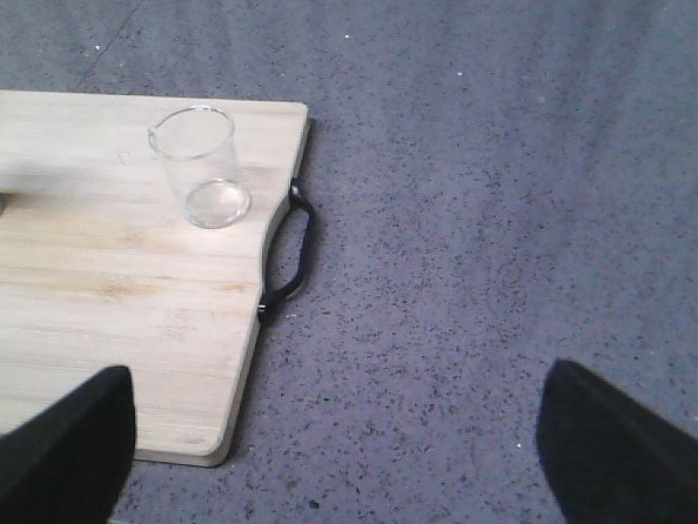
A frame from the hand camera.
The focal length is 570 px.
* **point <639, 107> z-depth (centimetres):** 45.7
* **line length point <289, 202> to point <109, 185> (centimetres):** 12.2
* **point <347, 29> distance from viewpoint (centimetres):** 54.7
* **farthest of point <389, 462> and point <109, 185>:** point <109, 185>
